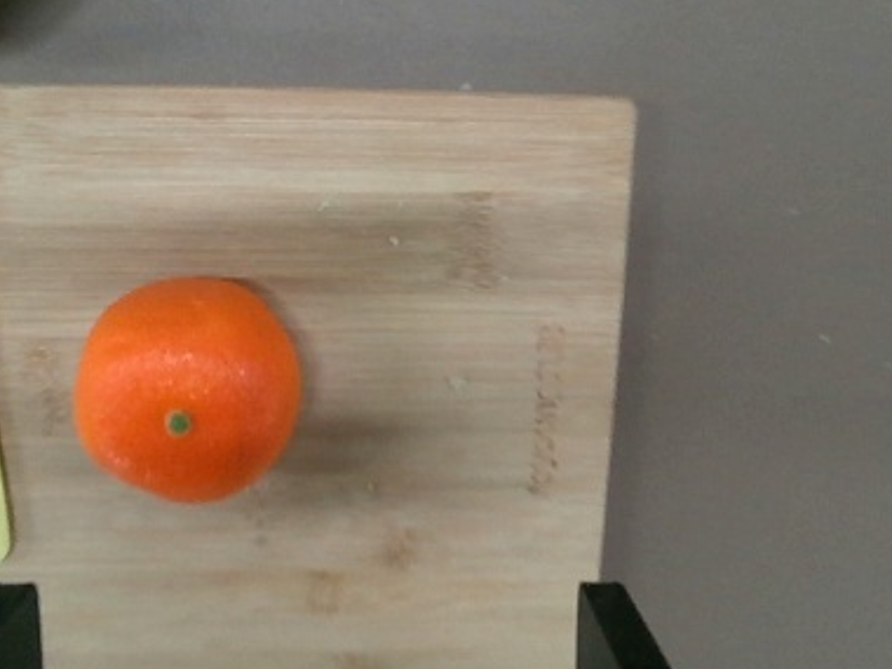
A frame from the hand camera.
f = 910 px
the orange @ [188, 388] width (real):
73 mm
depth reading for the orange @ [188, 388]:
279 mm
